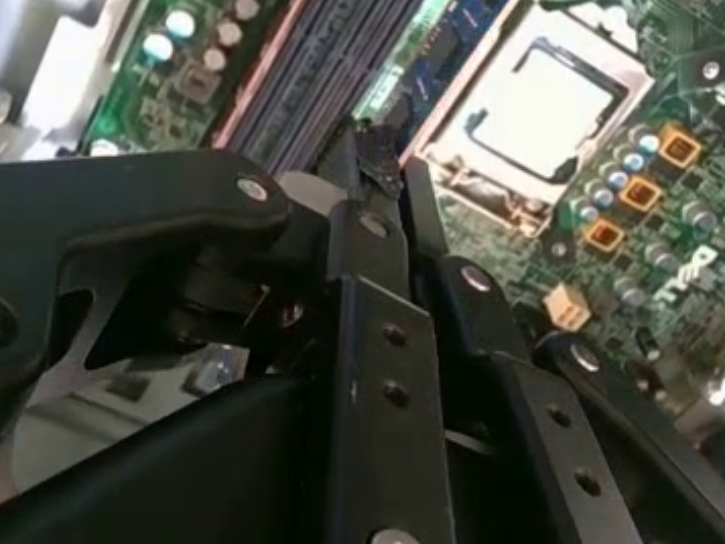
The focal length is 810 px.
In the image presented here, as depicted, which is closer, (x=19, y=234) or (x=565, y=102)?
(x=19, y=234)

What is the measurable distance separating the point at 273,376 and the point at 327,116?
0.161m

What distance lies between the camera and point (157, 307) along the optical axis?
0.105 metres

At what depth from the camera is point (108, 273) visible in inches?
3.55

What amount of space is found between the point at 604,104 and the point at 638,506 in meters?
0.166

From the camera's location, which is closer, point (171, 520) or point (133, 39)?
point (171, 520)

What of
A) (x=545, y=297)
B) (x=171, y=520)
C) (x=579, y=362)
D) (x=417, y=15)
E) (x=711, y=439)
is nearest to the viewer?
(x=171, y=520)

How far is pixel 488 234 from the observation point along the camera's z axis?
0.274 metres

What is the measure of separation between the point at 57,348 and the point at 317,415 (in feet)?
0.104

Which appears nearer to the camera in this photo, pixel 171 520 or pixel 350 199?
pixel 171 520

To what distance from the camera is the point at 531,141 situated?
0.817 feet

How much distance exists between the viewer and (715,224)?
27.1 centimetres

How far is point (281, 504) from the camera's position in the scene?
0.240 feet

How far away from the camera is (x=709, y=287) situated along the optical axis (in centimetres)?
29.0

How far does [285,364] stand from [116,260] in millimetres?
26

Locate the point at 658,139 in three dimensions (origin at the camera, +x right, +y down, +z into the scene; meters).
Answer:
(0.093, -0.042, 0.251)

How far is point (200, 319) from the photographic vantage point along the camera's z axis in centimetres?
10.8

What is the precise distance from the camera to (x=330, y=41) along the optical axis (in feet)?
0.745

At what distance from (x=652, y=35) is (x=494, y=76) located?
0.049m

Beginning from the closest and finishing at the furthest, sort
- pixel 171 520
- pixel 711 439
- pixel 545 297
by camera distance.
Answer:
pixel 171 520 < pixel 711 439 < pixel 545 297

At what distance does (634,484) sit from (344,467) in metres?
0.050

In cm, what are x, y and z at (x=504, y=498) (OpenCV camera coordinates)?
(1.5, 2.4, 8.7)

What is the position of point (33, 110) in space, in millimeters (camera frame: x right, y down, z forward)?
(-103, -51, 247)
